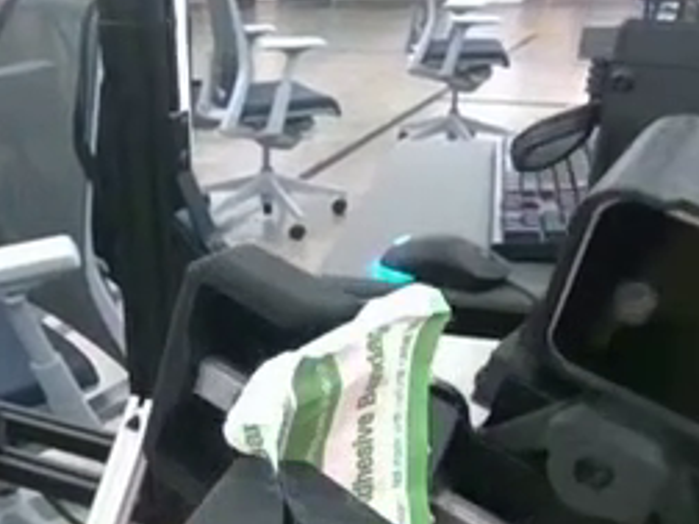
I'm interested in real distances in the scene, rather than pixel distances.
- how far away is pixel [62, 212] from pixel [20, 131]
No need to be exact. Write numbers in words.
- Nineteen centimetres
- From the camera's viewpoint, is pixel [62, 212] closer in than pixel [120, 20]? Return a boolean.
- False
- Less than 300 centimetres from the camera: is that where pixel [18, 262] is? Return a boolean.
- True
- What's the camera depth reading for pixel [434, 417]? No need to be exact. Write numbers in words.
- Seventeen centimetres
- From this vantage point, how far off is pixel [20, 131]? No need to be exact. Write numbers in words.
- One hundred forty-six centimetres
